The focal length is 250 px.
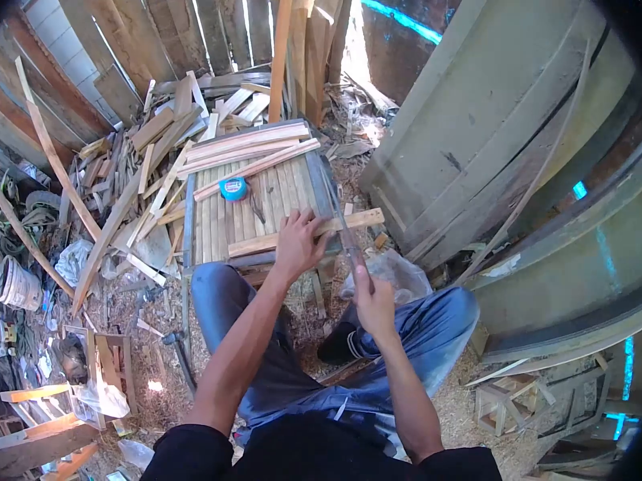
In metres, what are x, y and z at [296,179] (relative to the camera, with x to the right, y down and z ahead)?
(-0.056, -0.140, 0.557)

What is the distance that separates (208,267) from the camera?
390 millimetres

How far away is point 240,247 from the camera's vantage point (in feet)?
1.543

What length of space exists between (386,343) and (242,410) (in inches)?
12.09

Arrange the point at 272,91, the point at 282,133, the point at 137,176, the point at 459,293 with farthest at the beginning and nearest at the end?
1. the point at 137,176
2. the point at 272,91
3. the point at 282,133
4. the point at 459,293

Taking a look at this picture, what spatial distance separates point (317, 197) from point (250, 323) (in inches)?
12.10

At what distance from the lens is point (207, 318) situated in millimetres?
370

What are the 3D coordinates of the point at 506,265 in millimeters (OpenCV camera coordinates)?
(499, 61, 518)

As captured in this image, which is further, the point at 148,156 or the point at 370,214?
the point at 148,156

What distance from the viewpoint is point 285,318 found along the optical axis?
764mm

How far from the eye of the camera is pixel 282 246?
0.450 meters

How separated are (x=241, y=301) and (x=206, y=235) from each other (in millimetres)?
202

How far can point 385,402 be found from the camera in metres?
0.404

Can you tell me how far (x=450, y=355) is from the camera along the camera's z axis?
40.9cm

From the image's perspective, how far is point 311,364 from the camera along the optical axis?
0.730m

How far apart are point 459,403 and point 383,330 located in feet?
2.237

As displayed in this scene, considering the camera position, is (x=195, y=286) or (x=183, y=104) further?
(x=183, y=104)

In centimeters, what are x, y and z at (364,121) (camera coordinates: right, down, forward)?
(23.2, -61.9, 116.3)

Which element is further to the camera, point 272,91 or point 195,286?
point 272,91

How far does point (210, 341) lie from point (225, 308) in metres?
0.070

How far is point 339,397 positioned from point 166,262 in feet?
2.581

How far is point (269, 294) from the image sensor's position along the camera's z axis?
381 millimetres

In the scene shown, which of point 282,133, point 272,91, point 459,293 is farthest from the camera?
point 272,91
